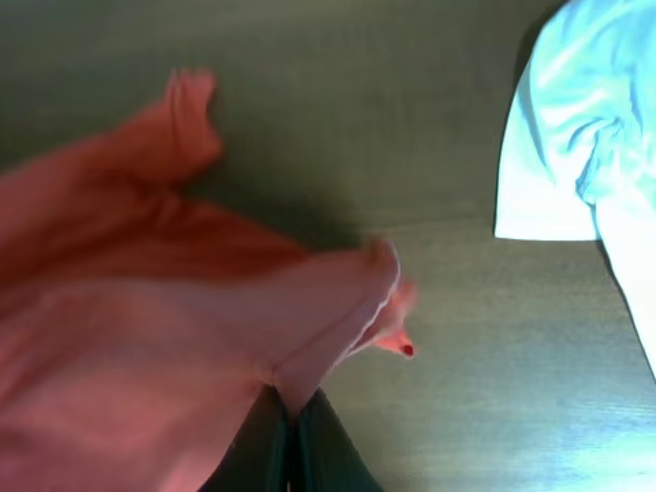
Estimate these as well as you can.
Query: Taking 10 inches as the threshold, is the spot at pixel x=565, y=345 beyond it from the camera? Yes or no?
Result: Yes
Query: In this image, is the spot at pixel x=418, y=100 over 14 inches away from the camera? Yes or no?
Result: Yes
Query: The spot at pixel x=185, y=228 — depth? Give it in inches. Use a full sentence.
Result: The estimated depth of the spot at pixel x=185, y=228 from the camera is 19.3 inches.
